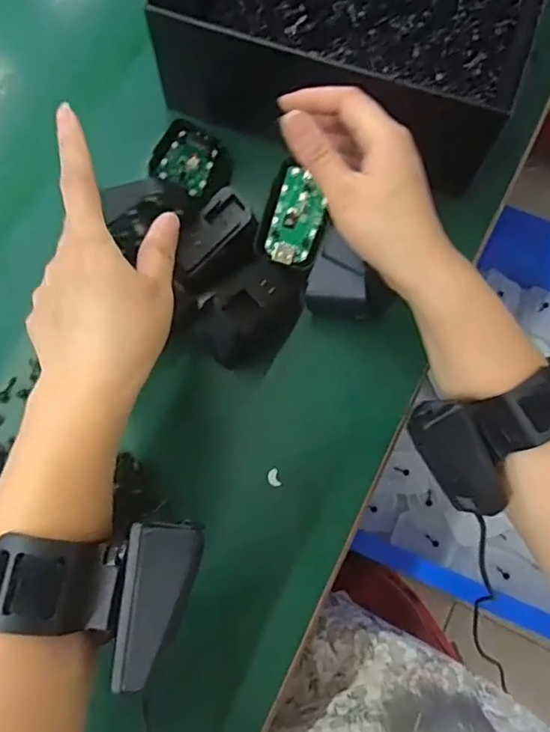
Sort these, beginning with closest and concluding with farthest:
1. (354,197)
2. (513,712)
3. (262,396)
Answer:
(354,197)
(262,396)
(513,712)

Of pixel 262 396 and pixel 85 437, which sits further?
pixel 262 396

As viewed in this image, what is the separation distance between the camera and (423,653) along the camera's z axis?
0.446 m

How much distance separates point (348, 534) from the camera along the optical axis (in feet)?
1.141

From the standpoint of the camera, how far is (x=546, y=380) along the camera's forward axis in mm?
316

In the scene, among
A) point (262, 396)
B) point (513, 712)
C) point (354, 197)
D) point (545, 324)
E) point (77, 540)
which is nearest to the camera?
point (77, 540)

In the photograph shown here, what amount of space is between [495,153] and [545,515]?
254 mm

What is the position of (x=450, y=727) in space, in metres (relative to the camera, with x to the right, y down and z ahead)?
(0.111, 0.229, 0.361)

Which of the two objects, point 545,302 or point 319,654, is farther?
point 545,302

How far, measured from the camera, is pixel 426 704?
0.377m

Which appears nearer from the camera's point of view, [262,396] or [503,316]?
[503,316]

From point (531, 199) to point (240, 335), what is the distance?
108.8 cm

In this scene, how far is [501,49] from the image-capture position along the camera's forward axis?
41.3cm

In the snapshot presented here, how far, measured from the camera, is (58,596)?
0.223m

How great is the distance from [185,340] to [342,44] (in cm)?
25.6

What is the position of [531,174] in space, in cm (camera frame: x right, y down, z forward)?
(53.9, -40.2, 120.0)

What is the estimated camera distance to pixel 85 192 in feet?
0.943

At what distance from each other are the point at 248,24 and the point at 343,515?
344mm

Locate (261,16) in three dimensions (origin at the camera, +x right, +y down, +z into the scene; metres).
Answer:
(-0.009, -0.251, 0.410)

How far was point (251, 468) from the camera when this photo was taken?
14.18 inches

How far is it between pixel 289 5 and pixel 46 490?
377 millimetres

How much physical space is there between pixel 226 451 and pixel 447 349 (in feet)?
0.493

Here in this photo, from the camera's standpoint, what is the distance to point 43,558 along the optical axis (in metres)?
0.222
